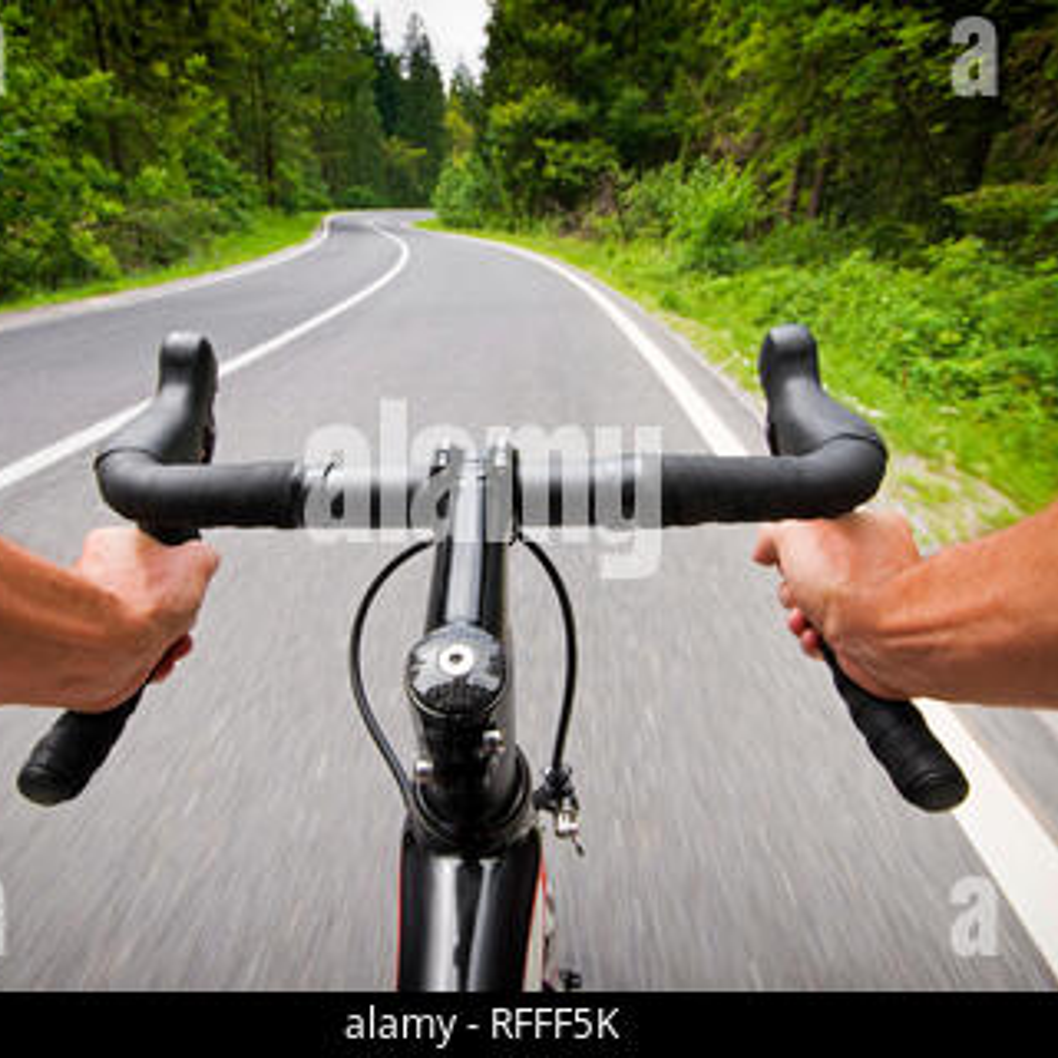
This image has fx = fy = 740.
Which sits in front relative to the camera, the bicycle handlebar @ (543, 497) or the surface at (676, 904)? The bicycle handlebar @ (543, 497).
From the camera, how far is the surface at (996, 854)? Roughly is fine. Approximately 59 centimeters.
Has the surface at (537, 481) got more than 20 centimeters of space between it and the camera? Yes.
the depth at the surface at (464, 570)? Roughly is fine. Approximately 36 centimeters.
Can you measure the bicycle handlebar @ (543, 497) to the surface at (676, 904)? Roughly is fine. Approximately 36 centimeters.
